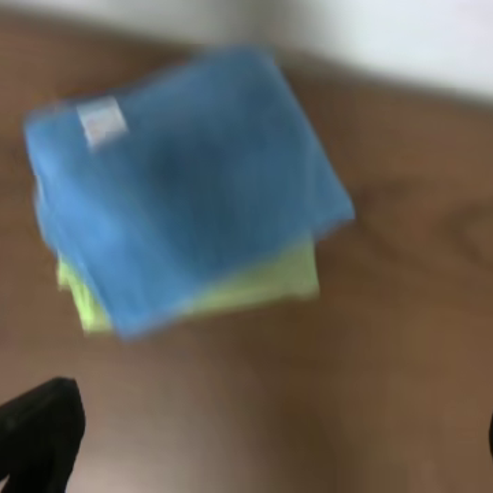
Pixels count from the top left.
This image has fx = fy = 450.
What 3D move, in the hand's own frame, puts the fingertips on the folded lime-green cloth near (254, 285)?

left: 0.018 m, down: 0.069 m and forward: 0.165 m

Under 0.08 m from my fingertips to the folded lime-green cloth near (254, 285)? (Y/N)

N

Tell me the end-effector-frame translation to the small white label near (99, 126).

left: 0.093 m, up: 0.028 m and forward: 0.157 m

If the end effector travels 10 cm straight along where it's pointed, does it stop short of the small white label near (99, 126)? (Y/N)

Y

